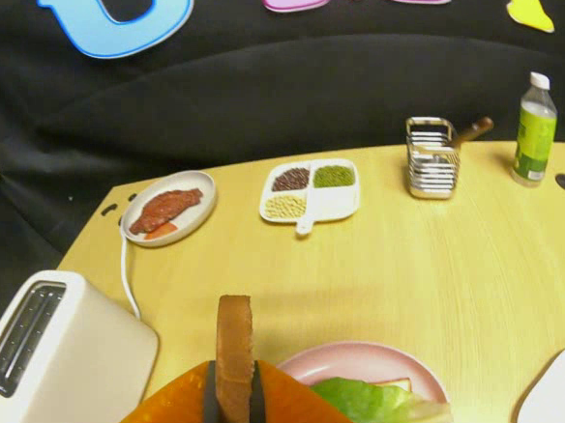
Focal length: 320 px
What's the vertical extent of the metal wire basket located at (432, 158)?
Approximately 10.6 cm
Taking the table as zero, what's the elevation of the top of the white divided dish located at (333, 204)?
Approximately 1.9 cm
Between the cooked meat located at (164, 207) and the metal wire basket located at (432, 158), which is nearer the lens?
The metal wire basket
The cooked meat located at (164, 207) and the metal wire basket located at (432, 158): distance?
Approximately 45.7 cm
